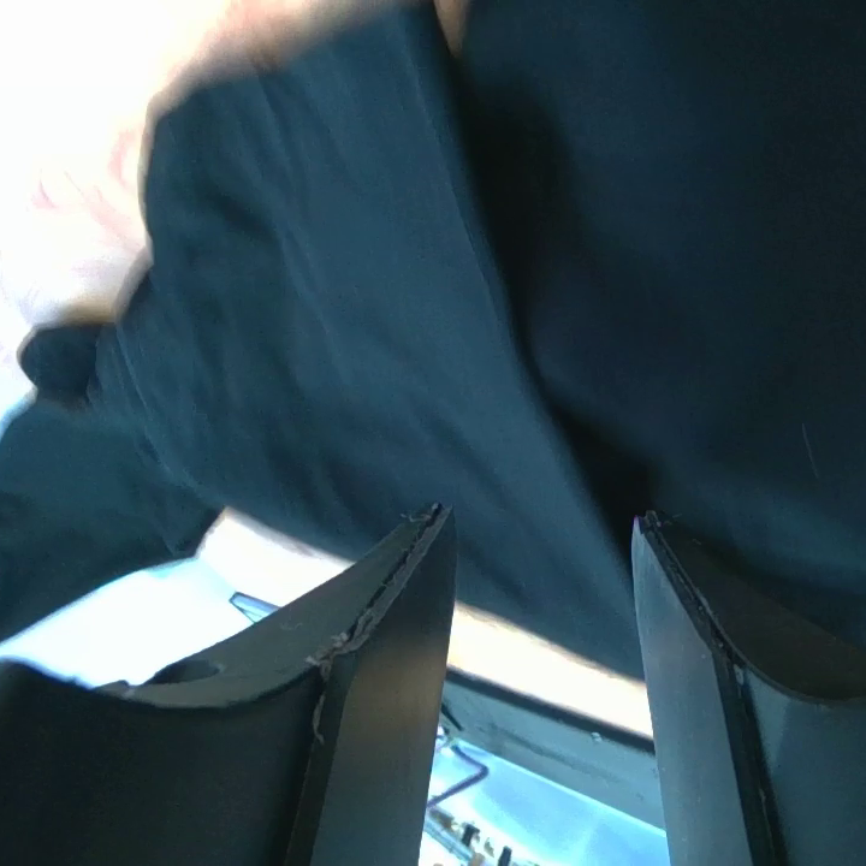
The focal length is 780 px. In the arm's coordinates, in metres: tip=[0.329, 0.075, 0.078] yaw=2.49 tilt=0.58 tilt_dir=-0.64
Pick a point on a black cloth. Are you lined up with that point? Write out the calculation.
Black cloth: at (795, 271)
Going straight down, the gripper lands at: (666, 354)
Gap right in the image ≈ 0.021 m
Gap up in the image ≈ 0.029 m
Image right, in the arm's axes = (cos(yaw), sin(yaw)) = (cos(2.49), sin(2.49)) = (-0.795, 0.606)
Image up, in the arm's axes = (-sin(yaw), cos(yaw)) = (-0.606, -0.795)
Move = gap right × image right + gap up × image up = 0.021 × (-0.795, 0.606) + 0.029 × (-0.606, -0.795) = (-0.034, -0.010) m
Target = tip + move = (0.329, 0.075) + (-0.034, -0.010) = (0.295, 0.065) m
Length of the move = √((-0.034)² + (-0.010)²) = 0.035 m
Lined up (within 0.02 m)? 0.035 ≥ 0.02, so no
